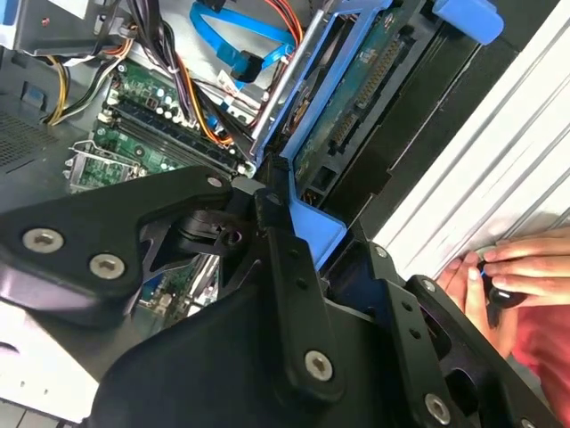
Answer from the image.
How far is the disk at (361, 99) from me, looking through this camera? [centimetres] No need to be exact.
Roughly 12 cm from the viewpoint.
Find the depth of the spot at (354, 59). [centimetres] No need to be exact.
The depth is 14 cm.
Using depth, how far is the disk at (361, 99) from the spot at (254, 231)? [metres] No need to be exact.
I get 0.06 m.
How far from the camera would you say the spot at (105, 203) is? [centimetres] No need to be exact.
Maybe 8 cm.
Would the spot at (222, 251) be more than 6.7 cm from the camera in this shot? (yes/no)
Yes
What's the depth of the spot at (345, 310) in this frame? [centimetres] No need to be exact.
The depth is 9 cm.
